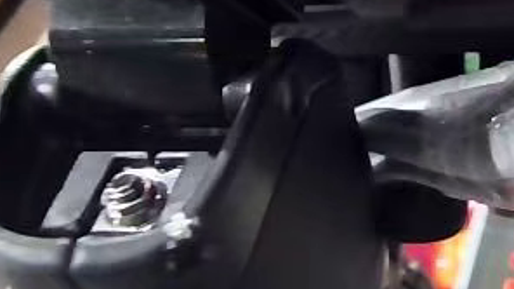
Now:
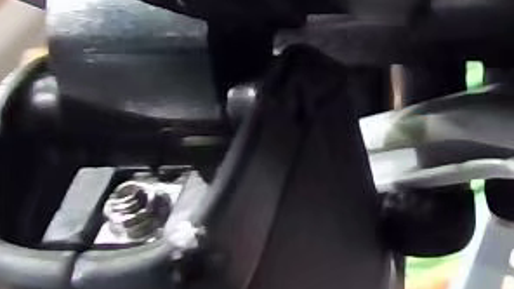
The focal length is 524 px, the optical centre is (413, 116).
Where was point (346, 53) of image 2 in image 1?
on the gripper
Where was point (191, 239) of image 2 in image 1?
moved
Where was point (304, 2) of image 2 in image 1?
on the gripper
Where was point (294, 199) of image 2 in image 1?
on the gripper
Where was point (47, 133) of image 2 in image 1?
on the gripper
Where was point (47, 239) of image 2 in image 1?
on the gripper
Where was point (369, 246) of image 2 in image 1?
on the gripper
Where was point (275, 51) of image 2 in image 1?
on the gripper
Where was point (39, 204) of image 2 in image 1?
on the gripper
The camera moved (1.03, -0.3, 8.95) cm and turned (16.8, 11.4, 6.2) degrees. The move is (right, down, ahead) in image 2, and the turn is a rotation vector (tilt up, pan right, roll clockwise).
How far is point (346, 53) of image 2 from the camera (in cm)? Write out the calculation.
In image 1: it moves with the camera, so can't triangulate
Depth ≈ 8.1 cm
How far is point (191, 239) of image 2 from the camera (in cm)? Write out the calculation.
In image 1: it moved, so can't triangulate
Depth ≈ 5.2 cm
